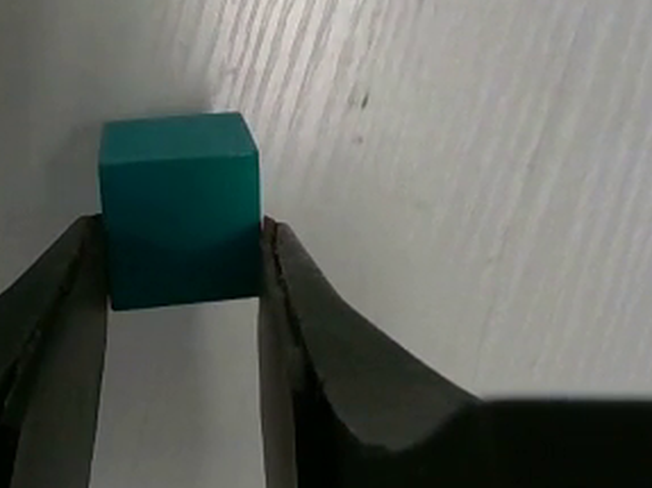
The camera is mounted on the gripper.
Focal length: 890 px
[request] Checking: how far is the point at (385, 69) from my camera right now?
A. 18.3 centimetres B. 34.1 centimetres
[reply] A
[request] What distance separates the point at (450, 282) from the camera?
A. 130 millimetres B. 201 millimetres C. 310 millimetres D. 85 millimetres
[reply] B
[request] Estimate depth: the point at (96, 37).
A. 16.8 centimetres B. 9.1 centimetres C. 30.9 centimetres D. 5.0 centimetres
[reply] A
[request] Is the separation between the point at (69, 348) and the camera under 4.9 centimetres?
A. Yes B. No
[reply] B
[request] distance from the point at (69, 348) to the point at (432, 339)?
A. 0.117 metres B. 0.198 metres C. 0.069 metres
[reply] A
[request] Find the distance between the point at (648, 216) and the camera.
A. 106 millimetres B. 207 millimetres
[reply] B
